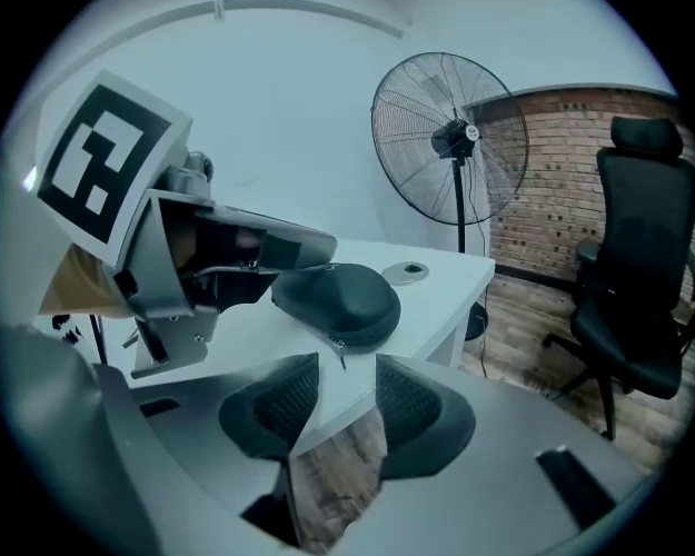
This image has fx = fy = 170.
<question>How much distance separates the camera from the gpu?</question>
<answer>can't see any gpu</answer>
<question>Point to the tall black pedestal fan.</question>
<answer>(449,137)</answer>
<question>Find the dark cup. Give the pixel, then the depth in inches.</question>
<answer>not in the image</answer>
